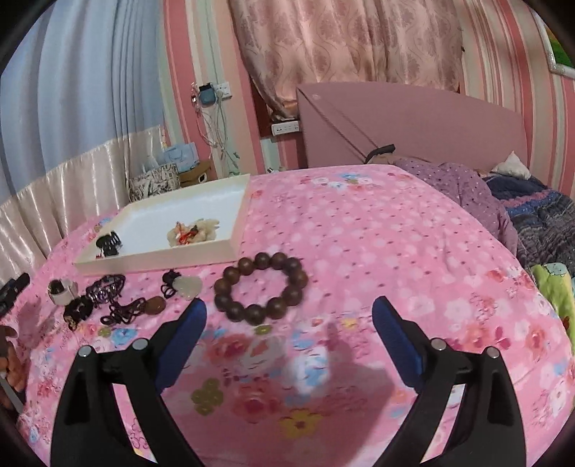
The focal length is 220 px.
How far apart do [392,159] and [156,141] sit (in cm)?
128.9

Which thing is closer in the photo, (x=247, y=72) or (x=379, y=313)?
(x=379, y=313)

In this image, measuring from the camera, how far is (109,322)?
0.181m

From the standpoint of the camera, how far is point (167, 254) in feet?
0.820

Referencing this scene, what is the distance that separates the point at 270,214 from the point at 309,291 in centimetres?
16.7

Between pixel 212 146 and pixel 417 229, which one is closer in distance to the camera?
pixel 417 229

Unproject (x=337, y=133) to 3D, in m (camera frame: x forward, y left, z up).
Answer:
(0.982, -0.242, 0.499)

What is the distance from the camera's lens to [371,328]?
158 millimetres

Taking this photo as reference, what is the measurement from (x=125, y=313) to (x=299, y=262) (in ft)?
0.690

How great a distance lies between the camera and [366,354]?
0.140 meters

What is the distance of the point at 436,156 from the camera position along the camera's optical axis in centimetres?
100.9

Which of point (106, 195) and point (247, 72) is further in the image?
point (247, 72)

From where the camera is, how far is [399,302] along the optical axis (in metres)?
0.172

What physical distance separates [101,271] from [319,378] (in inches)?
14.04

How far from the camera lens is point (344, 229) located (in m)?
0.276

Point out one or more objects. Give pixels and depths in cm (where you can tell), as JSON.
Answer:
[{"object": "white pendant", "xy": [187, 287], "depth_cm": 22.3}, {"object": "tray", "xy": [161, 259], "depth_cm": 25.5}, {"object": "brown wooden bead bracelet", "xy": [261, 288]}]

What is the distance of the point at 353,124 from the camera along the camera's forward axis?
0.964m

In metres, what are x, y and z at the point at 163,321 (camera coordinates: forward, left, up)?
(0.190, 0.128, -0.088)
